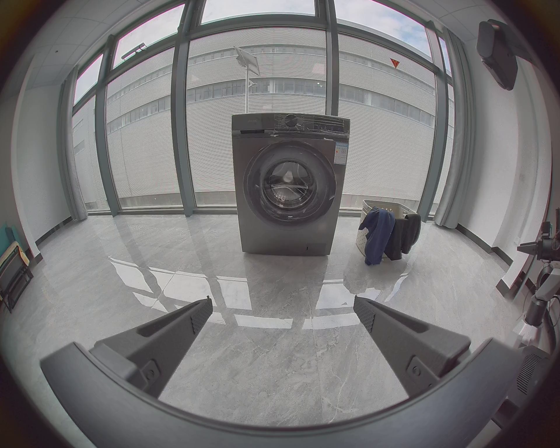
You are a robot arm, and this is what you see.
Relative to the washing machine seen at (289, 184), the basket seen at (362, 238) is further back by 21 centimeters.
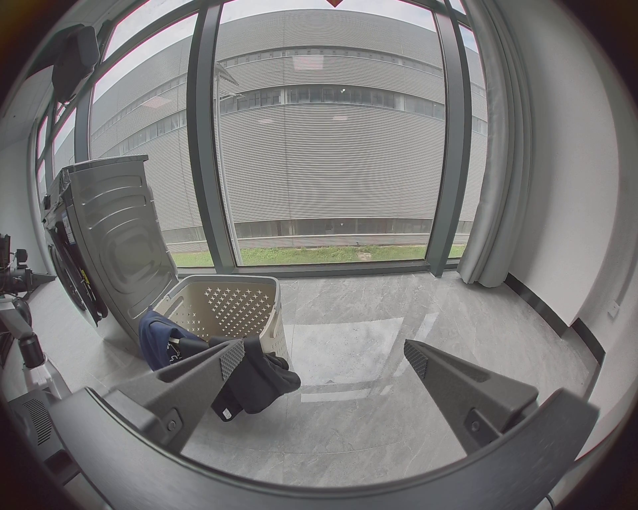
Relative to the basket seen at (229, 308), pixel (463, 257) is further back by 40 centimeters.
